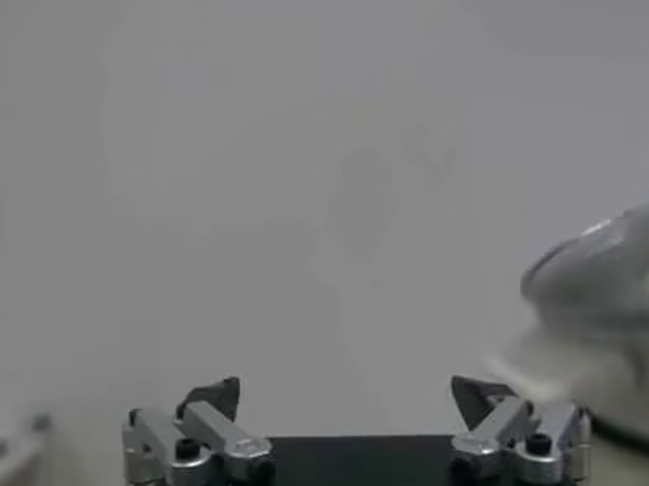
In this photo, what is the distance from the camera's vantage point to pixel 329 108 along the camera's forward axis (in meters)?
0.61

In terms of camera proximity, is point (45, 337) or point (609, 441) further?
point (45, 337)

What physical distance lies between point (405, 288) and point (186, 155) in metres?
0.29

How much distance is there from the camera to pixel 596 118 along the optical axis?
0.63 meters

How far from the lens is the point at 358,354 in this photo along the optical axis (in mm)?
609

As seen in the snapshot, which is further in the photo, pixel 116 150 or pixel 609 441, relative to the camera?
pixel 116 150

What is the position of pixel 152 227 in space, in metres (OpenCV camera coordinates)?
(-0.195, -0.017, 0.597)

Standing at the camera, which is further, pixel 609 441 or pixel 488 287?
pixel 488 287

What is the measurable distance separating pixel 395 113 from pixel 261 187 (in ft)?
0.57

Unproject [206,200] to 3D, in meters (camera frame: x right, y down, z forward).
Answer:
(-0.133, -0.048, 0.602)

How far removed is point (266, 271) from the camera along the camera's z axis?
604mm

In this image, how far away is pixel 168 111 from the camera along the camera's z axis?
605 millimetres

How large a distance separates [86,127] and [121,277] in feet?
0.57

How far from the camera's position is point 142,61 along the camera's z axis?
23.96 inches

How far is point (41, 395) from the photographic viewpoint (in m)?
0.59

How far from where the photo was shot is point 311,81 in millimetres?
615

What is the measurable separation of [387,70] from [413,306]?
272 mm

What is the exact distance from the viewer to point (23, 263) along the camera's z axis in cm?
58.8

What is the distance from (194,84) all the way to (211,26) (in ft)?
0.23

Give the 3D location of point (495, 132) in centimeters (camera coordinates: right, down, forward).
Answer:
(19.6, -12.6, 61.8)

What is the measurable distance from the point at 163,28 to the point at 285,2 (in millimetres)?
143
